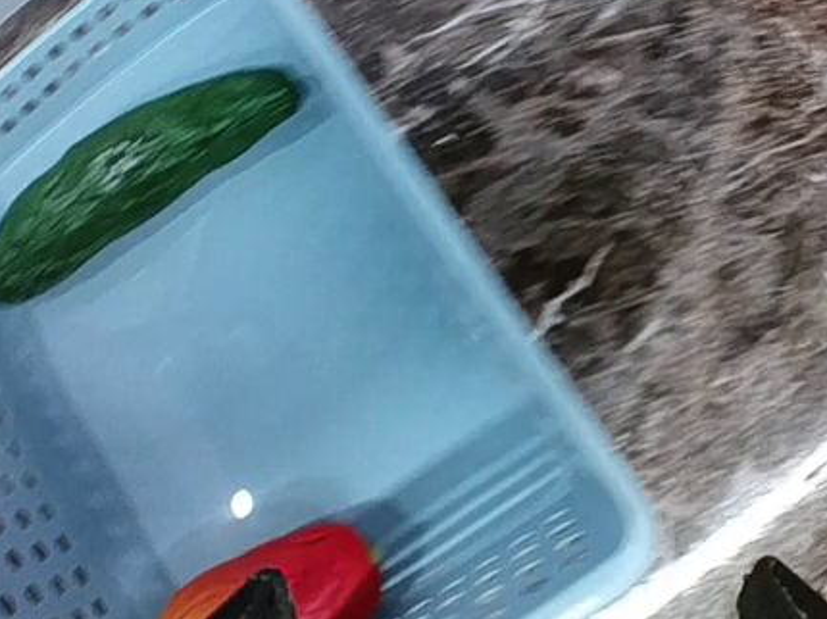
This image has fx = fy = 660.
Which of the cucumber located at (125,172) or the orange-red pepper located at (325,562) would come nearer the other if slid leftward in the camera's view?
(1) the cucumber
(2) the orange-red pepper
2
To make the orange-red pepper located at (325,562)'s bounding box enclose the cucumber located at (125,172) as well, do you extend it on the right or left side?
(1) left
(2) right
1
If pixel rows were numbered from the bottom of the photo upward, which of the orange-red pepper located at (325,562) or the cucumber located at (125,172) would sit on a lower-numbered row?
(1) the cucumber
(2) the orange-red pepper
2
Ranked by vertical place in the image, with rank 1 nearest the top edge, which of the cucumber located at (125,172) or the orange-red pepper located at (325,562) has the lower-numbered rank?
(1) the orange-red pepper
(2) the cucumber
2
